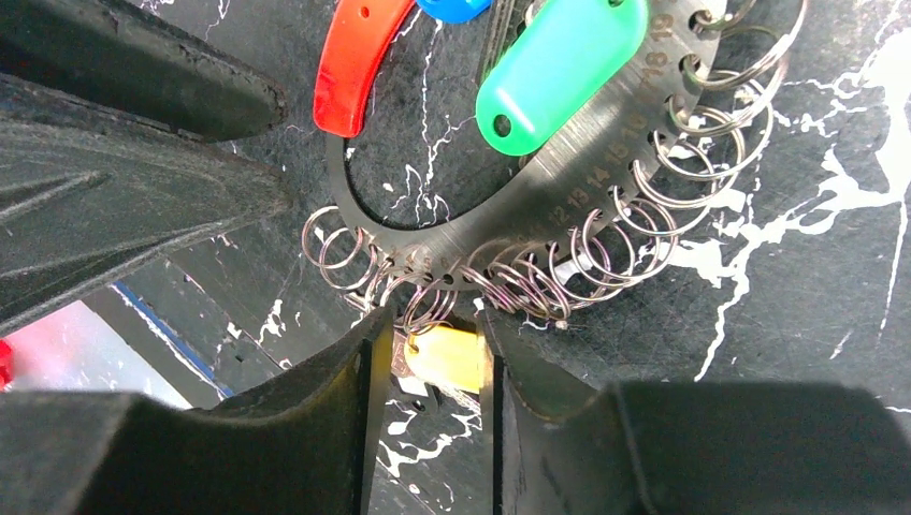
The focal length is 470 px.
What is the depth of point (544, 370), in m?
0.092
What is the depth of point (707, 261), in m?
0.119
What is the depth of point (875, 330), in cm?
10.8
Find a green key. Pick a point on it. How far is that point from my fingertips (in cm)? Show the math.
Where the fingertips would meet: pixel (431, 317), depth ≈ 14.9 cm
Green key: pixel (580, 42), depth ≈ 10.1 cm
Forward = object depth − fingertip depth = 10.1 − 14.9 = -4.8 cm
Right of the fingertips ≈ 3.5 cm
Down from the fingertips ≈ -6.6 cm
Total distance = √(forward² + right² + down²) = √((-4.8)² + 3.5² + (-6.6)²) = 8.9 cm
